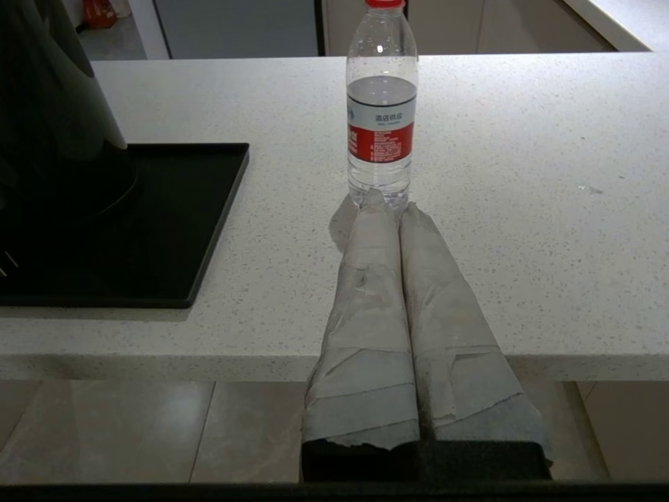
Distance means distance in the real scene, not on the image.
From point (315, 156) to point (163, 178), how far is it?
6.93 inches

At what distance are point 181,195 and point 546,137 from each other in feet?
1.447

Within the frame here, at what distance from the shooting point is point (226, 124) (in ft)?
2.017

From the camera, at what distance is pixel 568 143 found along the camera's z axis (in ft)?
1.756

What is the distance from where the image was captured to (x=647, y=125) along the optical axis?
55.8cm

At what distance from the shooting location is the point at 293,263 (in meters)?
0.421

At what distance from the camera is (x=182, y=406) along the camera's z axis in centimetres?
120.1

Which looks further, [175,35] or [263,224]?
[175,35]

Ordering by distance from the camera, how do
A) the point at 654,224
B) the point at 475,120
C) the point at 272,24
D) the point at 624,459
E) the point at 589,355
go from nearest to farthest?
1. the point at 589,355
2. the point at 654,224
3. the point at 475,120
4. the point at 624,459
5. the point at 272,24

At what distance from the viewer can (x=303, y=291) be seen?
1.294 feet

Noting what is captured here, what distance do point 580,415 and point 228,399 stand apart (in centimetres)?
90.2

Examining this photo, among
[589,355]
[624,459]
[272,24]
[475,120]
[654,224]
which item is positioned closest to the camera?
[589,355]

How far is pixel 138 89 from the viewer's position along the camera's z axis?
2.333 ft

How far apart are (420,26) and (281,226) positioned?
5.274ft

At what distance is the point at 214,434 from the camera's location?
3.752 feet

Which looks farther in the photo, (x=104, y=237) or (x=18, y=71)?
(x=104, y=237)

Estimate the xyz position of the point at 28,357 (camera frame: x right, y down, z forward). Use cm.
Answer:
(-24.4, 8.5, 37.0)

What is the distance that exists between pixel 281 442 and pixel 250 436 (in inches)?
3.15

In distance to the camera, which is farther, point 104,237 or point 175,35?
point 175,35

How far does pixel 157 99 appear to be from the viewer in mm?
679

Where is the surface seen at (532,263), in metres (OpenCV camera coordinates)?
(0.182, 0.011, 0.402)

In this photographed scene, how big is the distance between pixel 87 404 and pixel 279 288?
1.092 metres

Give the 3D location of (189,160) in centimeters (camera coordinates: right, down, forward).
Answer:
(-17.0, -10.7, 54.6)
